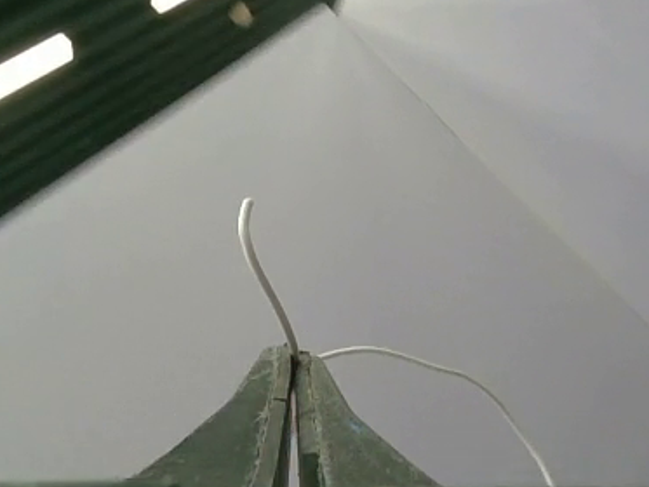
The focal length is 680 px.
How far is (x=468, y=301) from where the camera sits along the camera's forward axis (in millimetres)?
810

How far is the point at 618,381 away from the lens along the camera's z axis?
0.82 m

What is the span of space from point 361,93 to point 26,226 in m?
0.44

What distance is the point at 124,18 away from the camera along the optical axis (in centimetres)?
254.8

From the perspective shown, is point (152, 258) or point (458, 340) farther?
point (458, 340)

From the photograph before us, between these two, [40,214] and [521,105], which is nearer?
[40,214]

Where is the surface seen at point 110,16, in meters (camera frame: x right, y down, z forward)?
(-0.776, -0.820, 2.487)

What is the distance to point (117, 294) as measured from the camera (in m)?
0.70

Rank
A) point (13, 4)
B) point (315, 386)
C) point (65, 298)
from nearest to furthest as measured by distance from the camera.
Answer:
point (315, 386) < point (65, 298) < point (13, 4)

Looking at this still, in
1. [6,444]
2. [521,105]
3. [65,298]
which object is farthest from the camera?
[521,105]

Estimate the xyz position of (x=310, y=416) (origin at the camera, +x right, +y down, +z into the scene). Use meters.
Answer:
(-0.002, 0.026, 0.101)

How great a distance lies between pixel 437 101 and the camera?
88.9 cm

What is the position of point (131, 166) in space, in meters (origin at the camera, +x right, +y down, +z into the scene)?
(-0.215, -0.086, 0.759)

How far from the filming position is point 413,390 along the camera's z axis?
0.75 metres

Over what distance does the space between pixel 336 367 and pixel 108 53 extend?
7.400 feet

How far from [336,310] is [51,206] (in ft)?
1.07

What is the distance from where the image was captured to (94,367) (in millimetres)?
659

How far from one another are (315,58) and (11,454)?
58.3 centimetres

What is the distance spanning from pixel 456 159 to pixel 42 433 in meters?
0.58

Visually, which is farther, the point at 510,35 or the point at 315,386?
the point at 510,35

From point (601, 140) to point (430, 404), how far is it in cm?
34.5

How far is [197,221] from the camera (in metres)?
0.75

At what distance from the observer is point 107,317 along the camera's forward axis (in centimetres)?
68.3
